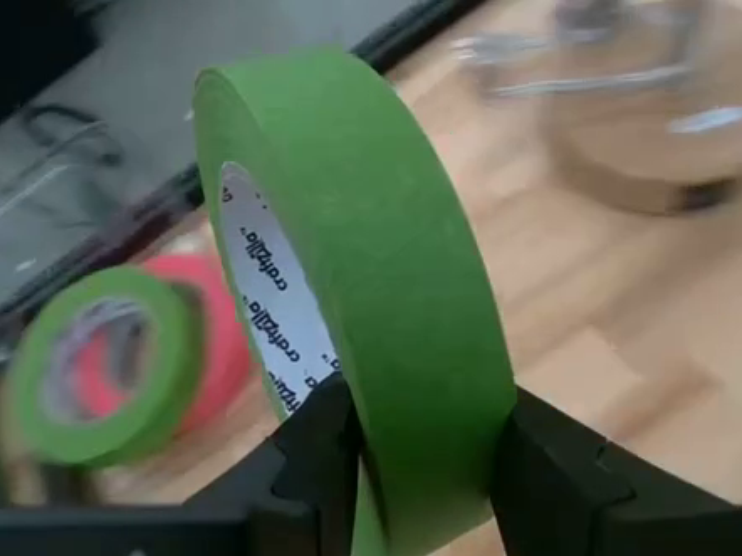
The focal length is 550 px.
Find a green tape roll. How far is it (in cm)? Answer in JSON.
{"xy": [353, 259], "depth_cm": 8.1}
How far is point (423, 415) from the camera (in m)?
0.08
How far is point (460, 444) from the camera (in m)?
0.09
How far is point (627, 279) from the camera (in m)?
0.32
